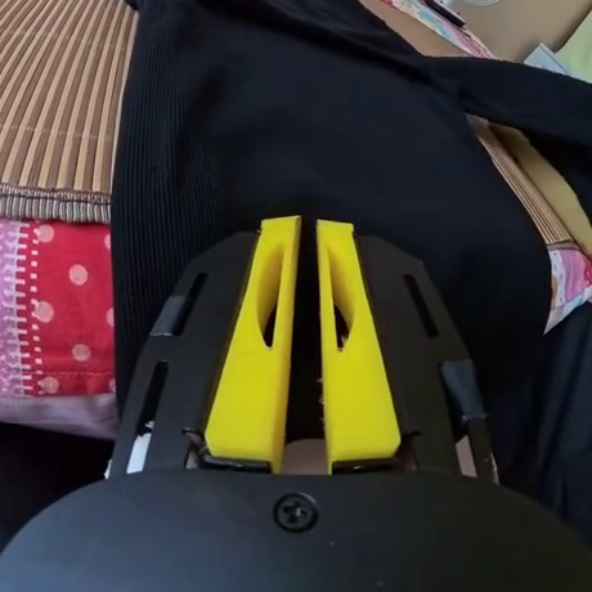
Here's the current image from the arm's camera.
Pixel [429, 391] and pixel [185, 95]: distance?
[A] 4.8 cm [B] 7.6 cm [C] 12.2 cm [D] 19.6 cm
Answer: [D] 19.6 cm
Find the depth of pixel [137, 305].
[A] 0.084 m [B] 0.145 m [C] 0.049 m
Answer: [B] 0.145 m
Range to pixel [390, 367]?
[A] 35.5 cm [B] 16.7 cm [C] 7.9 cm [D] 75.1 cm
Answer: [C] 7.9 cm
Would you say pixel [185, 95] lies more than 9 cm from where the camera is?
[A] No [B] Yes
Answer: [B] Yes
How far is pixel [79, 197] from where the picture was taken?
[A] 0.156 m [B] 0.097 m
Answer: [A] 0.156 m
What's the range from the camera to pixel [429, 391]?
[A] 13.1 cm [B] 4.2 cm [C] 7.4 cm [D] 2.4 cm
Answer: [C] 7.4 cm
